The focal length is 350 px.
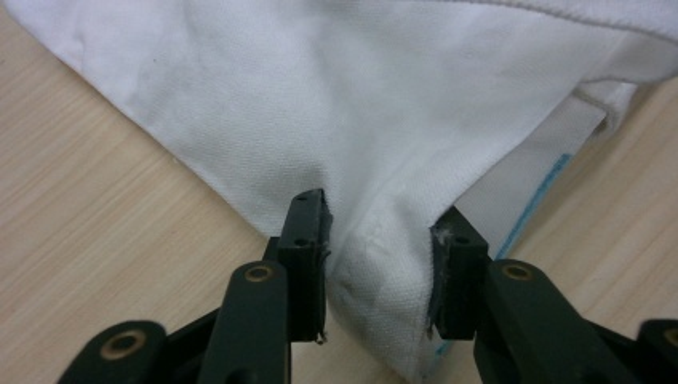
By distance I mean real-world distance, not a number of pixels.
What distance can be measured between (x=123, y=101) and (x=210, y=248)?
0.327 ft

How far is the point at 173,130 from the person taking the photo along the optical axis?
0.550 feet

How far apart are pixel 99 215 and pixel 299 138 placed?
113 mm

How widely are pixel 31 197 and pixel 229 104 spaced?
0.125 metres

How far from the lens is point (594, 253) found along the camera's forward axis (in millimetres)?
121

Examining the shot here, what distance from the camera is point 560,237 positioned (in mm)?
126

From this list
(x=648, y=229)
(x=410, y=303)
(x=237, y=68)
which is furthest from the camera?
(x=237, y=68)

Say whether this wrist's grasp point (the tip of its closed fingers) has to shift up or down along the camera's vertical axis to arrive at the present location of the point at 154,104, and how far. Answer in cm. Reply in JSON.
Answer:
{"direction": "up", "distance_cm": 5.2}

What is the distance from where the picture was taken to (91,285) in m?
0.152

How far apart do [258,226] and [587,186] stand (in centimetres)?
12.8

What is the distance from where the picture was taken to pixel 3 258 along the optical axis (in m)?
0.167

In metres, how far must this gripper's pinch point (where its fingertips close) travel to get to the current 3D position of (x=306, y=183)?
0.031

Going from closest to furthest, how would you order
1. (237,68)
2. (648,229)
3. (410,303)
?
(410,303)
(648,229)
(237,68)

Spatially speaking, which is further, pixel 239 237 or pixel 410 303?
pixel 239 237

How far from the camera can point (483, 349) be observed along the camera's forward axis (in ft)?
0.241

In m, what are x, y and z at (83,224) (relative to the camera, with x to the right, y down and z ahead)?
(-0.125, 0.016, 0.169)

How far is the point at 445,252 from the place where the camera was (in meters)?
0.077

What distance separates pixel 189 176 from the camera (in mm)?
168

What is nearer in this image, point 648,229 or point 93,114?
point 648,229

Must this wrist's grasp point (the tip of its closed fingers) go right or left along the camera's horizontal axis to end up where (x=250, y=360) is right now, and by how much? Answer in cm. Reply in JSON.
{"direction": "left", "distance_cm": 2.2}

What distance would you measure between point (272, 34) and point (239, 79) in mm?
27

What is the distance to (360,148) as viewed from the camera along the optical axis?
0.128 m

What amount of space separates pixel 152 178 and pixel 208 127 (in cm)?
4.2

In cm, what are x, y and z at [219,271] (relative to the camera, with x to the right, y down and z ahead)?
(-5.0, 3.3, 14.4)

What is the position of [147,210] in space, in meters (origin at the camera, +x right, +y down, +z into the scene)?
(-0.091, 0.009, 0.165)

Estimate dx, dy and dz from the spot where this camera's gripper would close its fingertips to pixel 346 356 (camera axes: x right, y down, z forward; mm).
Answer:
(-7, 55, 19)
